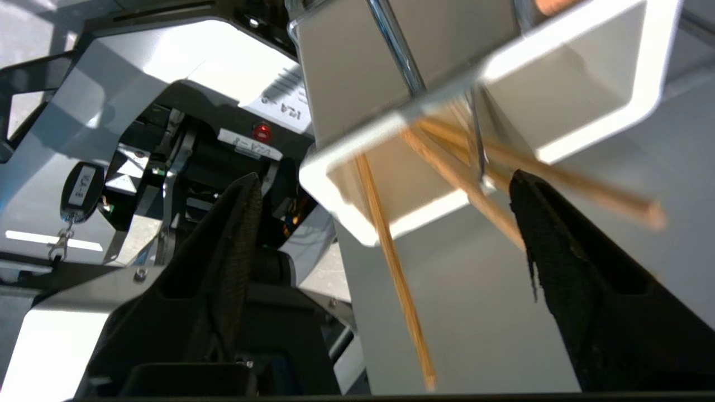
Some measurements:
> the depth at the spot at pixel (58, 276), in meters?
About 0.301 meters.
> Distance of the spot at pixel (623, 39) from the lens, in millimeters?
About 158 millimeters.
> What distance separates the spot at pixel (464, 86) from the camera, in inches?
About 5.9 inches.
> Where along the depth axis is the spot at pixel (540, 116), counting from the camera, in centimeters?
About 19.3 centimeters.
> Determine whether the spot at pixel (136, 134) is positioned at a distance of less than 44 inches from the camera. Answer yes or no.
Yes.
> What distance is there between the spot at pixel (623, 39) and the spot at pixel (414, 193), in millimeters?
About 118 millimeters.
